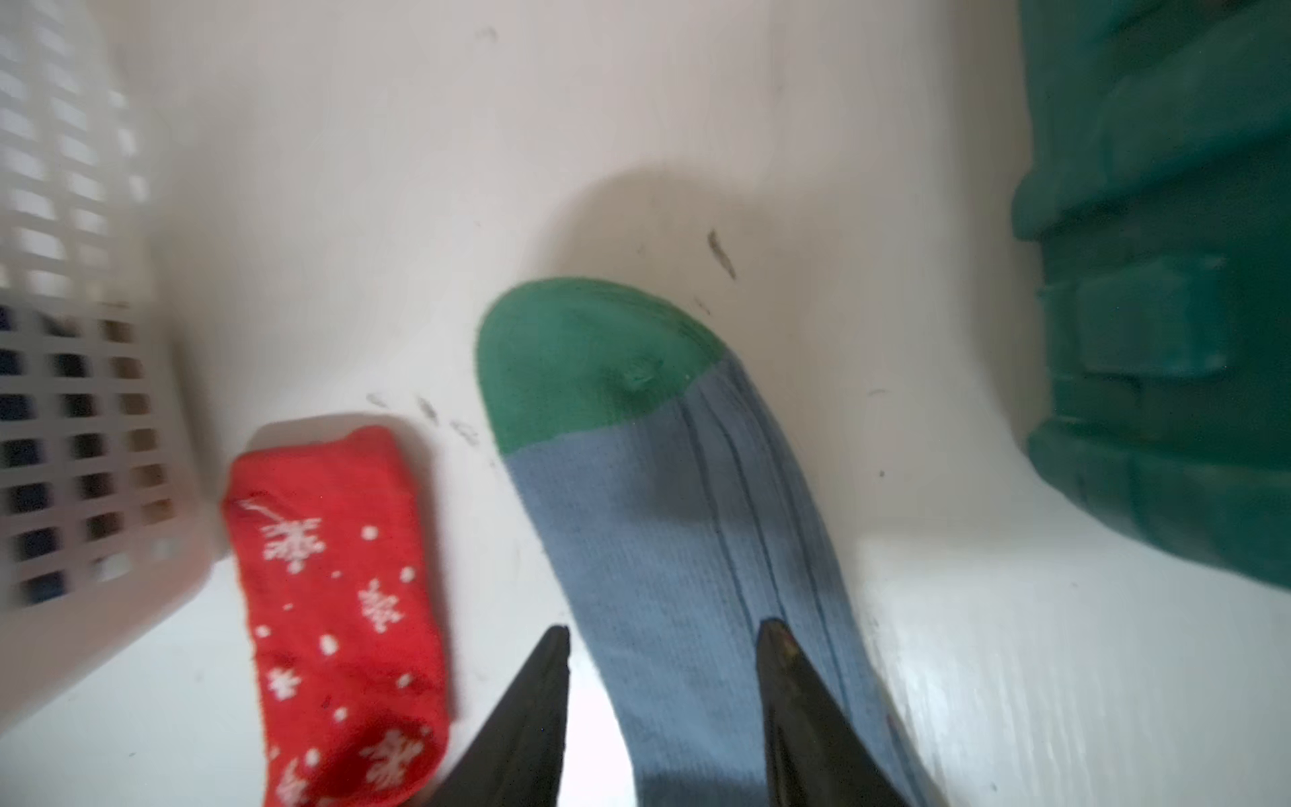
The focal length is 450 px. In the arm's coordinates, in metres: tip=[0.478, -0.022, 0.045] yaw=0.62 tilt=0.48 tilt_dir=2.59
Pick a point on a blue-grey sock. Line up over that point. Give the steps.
Blue-grey sock: at (663, 502)
Where the gripper would land: (670, 604)
Error right in the image ≈ -0.002 m
Error up in the image ≈ 0.026 m
Image right, in the arm's axes = (cos(yaw), sin(yaw)) = (cos(0.62), sin(0.62)) = (0.814, 0.581)
Image up, in the arm's axes = (-sin(yaw), cos(yaw)) = (-0.581, 0.814)
Move = error right × image right + error up × image up = -0.002 × (0.814, 0.581) + 0.026 × (-0.581, 0.814) = (-0.017, 0.020) m
Target = tip + move = (0.478, -0.022) + (-0.017, 0.020) = (0.461, -0.002) m
Length of the move = √((-0.017)² + 0.020²) = 0.026 m
Lined up before moving (within 0.02 m)? 0.026 ≥ 0.02, so no
